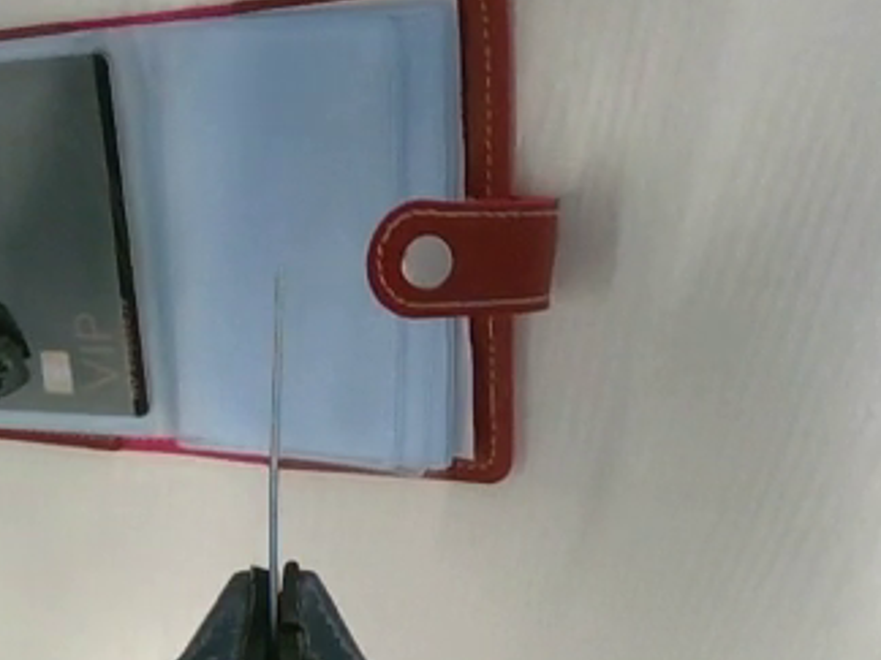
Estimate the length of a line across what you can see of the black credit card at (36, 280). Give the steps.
True size ≈ 8.5 cm
Edges: (9, 62), (52, 410)
Size in pixels = √((52 − 9)² + (410 − 62)²) = 351 px
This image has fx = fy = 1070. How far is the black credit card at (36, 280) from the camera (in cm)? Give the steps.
Distance from the camera = focal length × true size ÷ size in pixels = 1070 × 8.5 ÷ 351 = 25.9 cm
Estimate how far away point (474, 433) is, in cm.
22.9
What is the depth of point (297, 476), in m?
0.258
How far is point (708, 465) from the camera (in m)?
0.216
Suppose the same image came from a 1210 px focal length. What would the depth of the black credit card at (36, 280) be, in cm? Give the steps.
Distance from the camera = focal length × true size ÷ size in pixels = 1210 × 8.5 ÷ 351 = 29.3 cm
